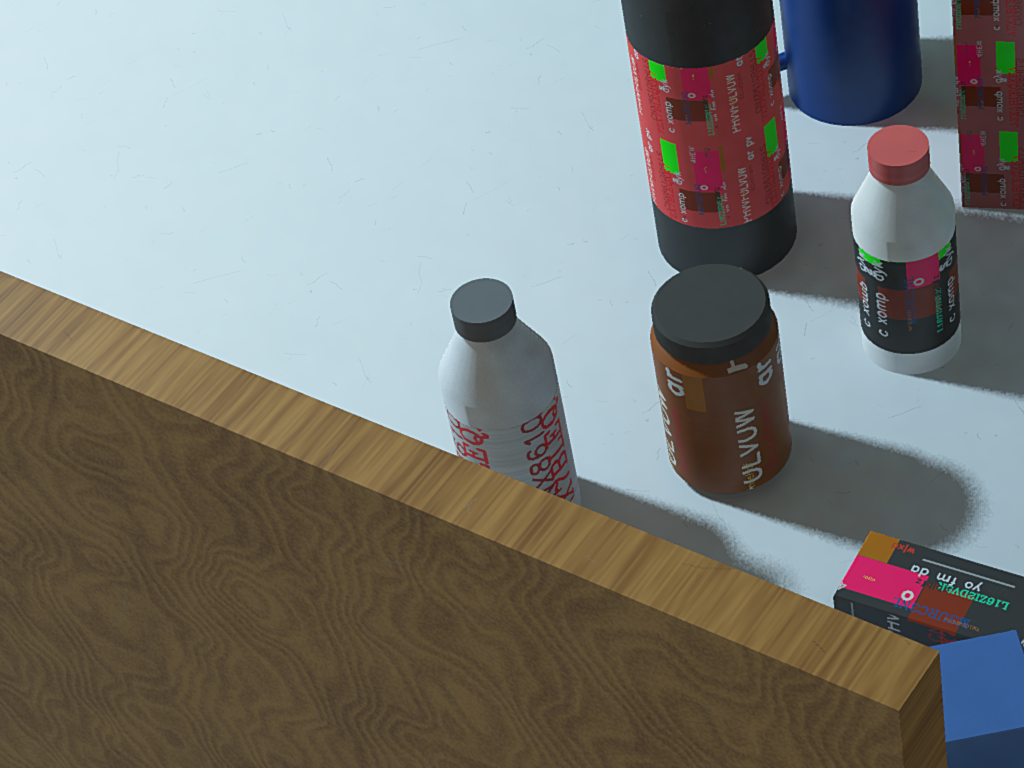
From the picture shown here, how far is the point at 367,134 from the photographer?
1.69 m

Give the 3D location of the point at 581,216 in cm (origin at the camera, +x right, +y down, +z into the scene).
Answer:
(3.9, -9.3, 161.3)

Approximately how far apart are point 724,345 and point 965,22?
23.4 cm

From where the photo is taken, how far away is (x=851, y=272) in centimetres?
155.1

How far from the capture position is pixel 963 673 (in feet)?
4.14

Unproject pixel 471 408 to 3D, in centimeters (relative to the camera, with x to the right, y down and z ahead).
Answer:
(-1.9, 1.2, 138.1)

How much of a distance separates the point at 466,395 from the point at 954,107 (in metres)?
0.40

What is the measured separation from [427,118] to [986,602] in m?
0.51

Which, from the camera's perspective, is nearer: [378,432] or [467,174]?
[378,432]

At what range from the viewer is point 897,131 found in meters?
1.42

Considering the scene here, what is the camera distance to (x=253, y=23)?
1.78 metres

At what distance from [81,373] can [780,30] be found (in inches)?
37.53

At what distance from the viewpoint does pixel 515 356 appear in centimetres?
137.3

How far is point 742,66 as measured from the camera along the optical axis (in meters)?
1.46

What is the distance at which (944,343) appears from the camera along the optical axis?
1484 mm

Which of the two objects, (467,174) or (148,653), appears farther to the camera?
(467,174)

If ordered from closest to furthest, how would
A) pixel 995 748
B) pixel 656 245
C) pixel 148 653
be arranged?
pixel 148 653 < pixel 995 748 < pixel 656 245

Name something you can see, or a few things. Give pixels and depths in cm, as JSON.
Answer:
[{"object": "bottle", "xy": [505, 392], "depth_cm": 137.5}]
